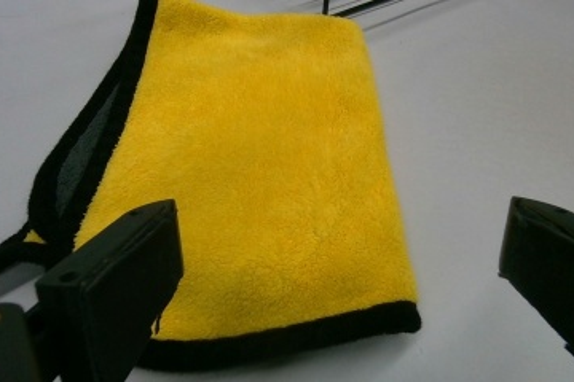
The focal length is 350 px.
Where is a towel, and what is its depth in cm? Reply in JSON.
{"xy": [228, 123], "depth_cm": 19.4}
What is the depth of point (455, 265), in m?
0.158
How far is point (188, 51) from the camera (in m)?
0.227
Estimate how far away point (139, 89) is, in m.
0.203
